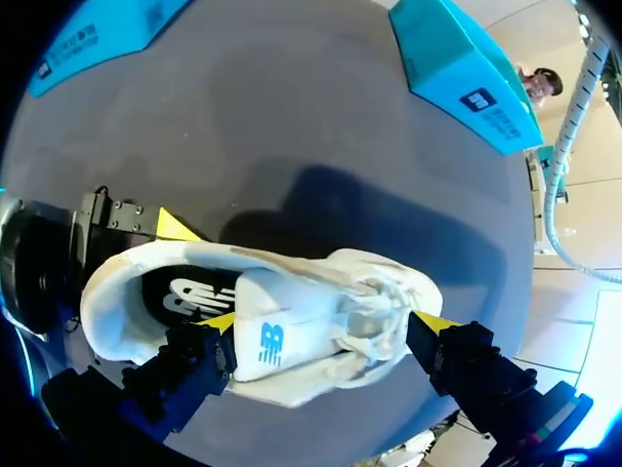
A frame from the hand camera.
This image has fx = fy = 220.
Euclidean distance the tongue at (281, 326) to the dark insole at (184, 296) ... 81 millimeters
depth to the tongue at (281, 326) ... 104 millimeters
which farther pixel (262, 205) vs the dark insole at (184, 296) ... pixel (262, 205)
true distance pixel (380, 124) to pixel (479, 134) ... 292 millimeters
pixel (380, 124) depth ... 236 millimeters
